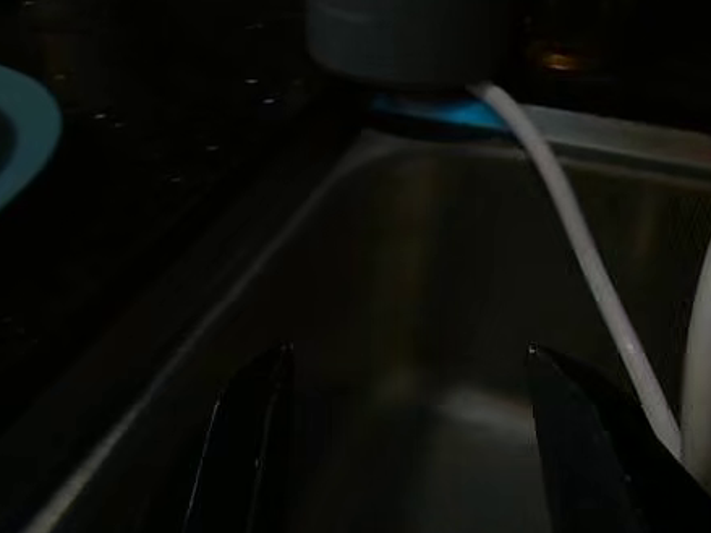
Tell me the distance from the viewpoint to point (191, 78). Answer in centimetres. approx. 32.5 cm
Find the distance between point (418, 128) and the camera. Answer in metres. approx. 0.351 m
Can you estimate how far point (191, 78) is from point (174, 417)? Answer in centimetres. approx. 18.8 cm
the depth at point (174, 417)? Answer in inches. approx. 7.9 in
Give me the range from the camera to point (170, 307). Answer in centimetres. approx. 20.9 cm
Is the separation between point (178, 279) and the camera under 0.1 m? no
